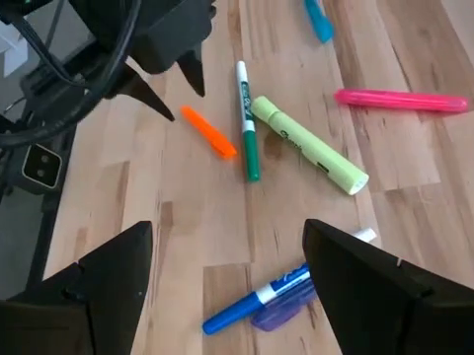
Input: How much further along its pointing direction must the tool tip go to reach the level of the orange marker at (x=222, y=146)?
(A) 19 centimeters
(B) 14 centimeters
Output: (A)
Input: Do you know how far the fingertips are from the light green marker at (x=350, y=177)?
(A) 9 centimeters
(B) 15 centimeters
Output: (B)
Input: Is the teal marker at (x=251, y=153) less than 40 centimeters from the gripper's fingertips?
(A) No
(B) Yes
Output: (B)
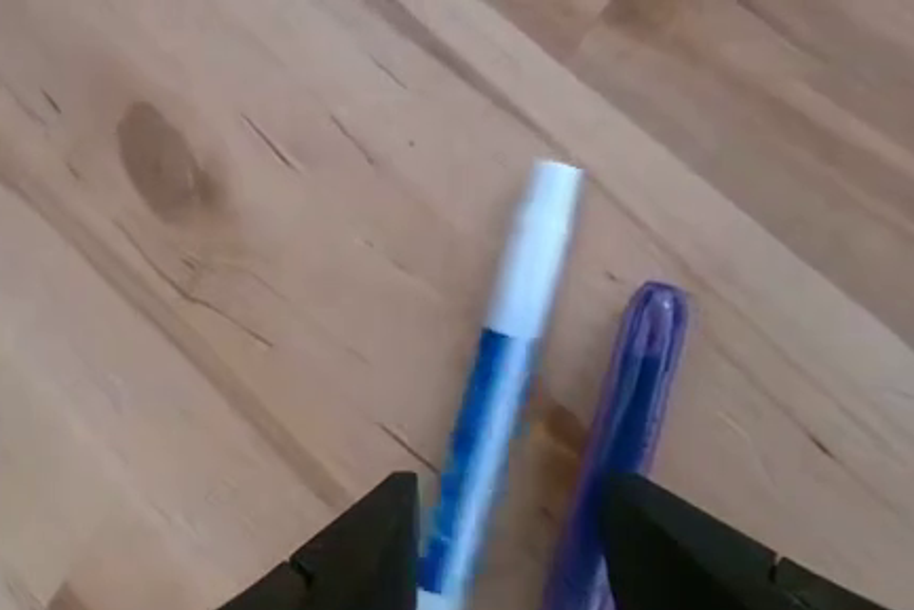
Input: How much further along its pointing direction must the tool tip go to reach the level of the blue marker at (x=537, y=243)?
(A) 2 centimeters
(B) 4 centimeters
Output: (A)
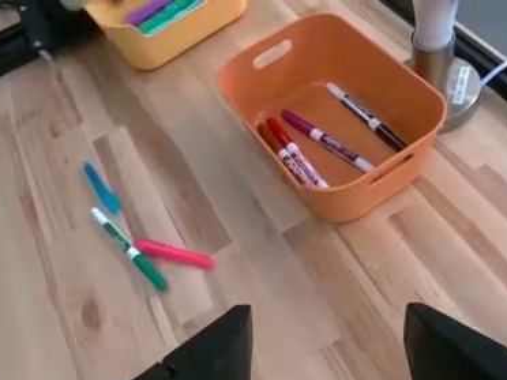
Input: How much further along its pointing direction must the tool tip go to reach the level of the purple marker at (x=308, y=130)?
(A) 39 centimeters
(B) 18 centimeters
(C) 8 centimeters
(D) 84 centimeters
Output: (A)
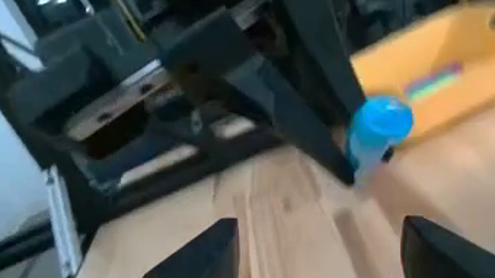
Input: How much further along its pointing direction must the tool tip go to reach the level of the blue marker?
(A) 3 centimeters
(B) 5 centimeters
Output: (A)
